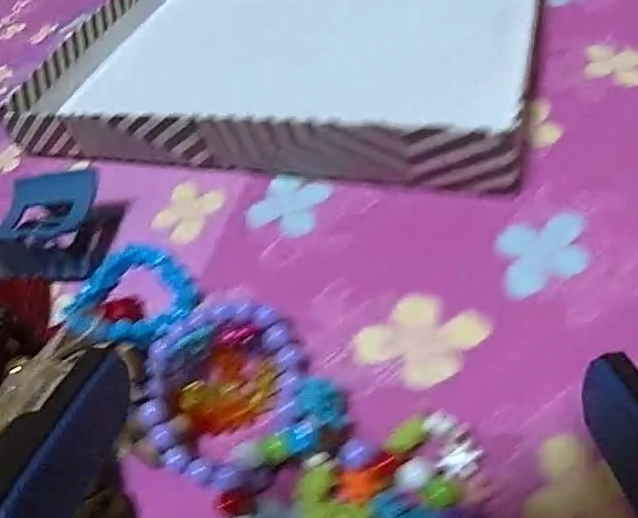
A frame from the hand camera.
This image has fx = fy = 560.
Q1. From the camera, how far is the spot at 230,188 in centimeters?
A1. 27.6

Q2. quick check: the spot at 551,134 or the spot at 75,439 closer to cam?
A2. spot at 75,439

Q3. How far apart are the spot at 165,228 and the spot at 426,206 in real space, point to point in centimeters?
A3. 12.6

